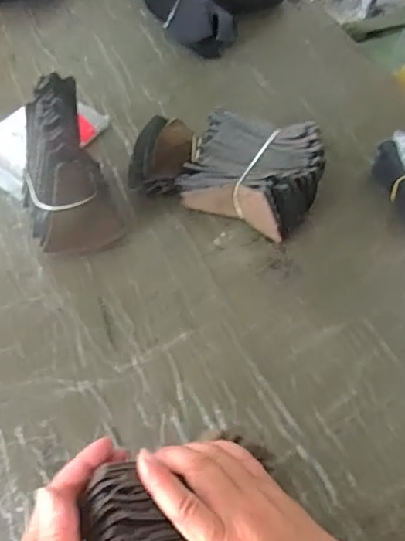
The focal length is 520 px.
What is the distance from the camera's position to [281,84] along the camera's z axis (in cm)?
76.7

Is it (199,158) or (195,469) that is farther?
(199,158)

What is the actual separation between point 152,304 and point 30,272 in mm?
139

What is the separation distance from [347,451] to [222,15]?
2.049ft

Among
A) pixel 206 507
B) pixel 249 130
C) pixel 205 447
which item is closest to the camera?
pixel 206 507

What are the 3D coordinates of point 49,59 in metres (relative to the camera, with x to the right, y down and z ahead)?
(-0.227, -0.312, 0.776)

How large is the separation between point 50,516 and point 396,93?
0.70m

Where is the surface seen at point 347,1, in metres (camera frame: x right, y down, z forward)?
(0.257, -0.477, 0.913)

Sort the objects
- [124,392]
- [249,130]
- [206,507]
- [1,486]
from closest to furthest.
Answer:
[206,507]
[1,486]
[124,392]
[249,130]

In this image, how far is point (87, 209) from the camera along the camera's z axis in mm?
559

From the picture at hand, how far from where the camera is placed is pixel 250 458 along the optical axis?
1.217 feet

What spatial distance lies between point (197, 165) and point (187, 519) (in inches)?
15.67

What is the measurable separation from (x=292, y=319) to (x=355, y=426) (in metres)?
0.12

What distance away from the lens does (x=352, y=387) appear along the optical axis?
1.628ft

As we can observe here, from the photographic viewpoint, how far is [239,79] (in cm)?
77.2

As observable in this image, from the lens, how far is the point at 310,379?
503 mm

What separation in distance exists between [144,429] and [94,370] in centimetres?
7.7

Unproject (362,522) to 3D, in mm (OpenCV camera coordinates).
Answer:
(131, 205, 424)

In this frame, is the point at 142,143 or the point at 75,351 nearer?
the point at 75,351

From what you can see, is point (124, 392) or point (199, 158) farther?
point (199, 158)

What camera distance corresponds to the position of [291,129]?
581 millimetres

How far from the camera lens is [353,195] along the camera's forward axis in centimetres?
64.0

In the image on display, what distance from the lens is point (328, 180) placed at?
2.132 ft
